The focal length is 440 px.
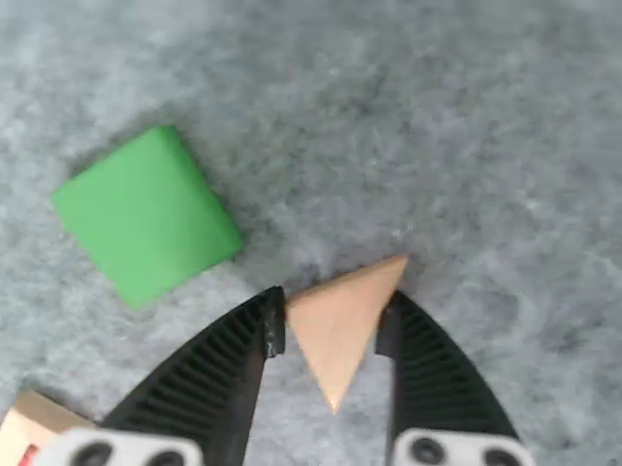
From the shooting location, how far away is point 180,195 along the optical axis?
10.6cm

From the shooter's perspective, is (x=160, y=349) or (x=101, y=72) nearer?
(x=101, y=72)

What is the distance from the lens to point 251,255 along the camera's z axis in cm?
12.0

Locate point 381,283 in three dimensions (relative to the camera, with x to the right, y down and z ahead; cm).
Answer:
(1.9, 1.4, 10.9)

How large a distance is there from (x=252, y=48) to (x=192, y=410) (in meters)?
0.077

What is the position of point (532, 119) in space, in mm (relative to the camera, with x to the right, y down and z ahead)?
(50, -24, 98)

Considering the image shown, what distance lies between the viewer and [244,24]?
0.322 ft

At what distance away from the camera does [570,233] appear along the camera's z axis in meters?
0.105

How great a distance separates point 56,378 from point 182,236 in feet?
0.247

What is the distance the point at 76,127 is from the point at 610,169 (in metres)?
0.127

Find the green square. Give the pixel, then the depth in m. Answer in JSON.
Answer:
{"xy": [145, 215], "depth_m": 0.109}

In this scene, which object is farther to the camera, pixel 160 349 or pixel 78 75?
pixel 160 349

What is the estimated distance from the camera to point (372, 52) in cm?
9.8

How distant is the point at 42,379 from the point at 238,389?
91 mm

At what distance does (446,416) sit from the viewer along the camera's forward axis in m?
0.082

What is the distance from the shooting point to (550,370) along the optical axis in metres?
0.119

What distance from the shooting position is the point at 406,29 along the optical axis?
0.095m

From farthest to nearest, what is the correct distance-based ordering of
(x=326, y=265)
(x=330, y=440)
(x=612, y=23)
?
1. (x=330, y=440)
2. (x=326, y=265)
3. (x=612, y=23)

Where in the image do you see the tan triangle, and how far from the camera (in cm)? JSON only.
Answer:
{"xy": [339, 325], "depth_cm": 11.1}
